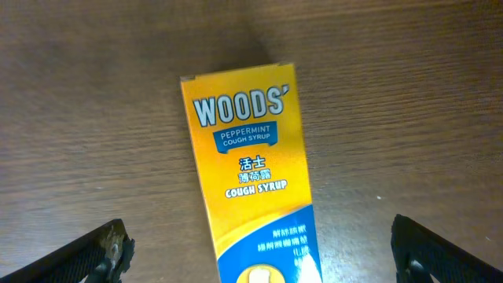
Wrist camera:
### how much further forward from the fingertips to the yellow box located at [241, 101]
about 4.8 cm

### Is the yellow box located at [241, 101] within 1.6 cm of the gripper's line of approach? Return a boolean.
false

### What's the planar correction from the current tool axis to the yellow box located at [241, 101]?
0.4 cm left / 3.7 cm up

